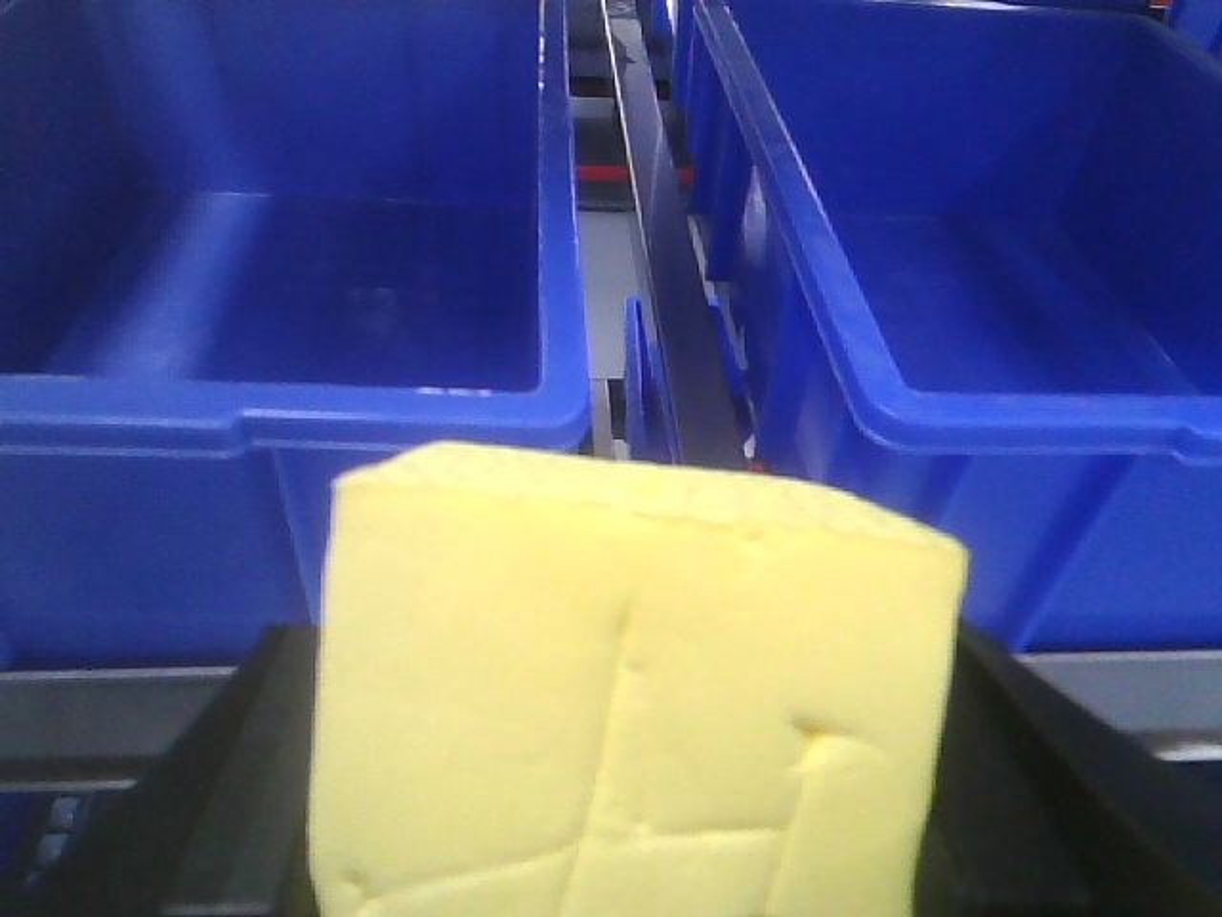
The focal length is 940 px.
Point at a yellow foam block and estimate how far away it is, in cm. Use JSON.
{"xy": [621, 688], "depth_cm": 8.1}
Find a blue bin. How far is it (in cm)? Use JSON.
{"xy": [291, 220], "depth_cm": 70.4}
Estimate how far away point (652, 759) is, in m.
0.08
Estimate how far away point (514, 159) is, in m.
0.72
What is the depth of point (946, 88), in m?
0.71
